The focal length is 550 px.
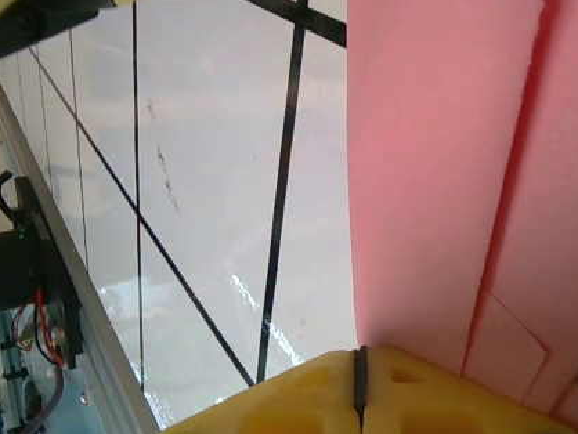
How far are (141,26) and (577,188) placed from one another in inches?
6.04

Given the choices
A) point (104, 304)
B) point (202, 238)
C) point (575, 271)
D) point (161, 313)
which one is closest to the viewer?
point (575, 271)

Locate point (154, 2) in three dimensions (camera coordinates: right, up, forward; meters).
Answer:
(-0.040, 0.063, 0.161)

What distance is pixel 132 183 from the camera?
22.0 cm

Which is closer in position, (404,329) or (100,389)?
(404,329)

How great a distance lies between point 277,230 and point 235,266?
0.092 ft

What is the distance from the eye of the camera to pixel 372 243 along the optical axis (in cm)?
8.7

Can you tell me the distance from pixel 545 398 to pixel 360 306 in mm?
34

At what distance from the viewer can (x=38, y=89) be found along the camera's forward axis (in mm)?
385

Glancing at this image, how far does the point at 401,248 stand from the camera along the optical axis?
0.082 meters

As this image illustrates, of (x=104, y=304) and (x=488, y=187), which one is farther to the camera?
(x=104, y=304)

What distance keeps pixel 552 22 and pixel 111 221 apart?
9.34 inches

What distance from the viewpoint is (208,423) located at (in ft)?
0.232

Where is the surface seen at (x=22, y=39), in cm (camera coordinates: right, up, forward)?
(-4.8, 3.3, 10.3)

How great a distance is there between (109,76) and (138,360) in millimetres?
130

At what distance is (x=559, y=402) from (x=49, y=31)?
0.338 ft

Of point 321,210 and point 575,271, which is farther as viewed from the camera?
point 321,210

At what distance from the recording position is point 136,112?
19.8 centimetres

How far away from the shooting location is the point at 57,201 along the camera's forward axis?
1.322 ft

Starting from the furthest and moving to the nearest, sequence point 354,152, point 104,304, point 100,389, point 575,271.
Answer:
1. point 100,389
2. point 104,304
3. point 354,152
4. point 575,271

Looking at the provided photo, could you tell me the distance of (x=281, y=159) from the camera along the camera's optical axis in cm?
11.4

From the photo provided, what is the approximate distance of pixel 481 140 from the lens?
2.57 inches

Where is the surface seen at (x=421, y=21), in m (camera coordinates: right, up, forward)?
(0.017, 0.025, 0.068)
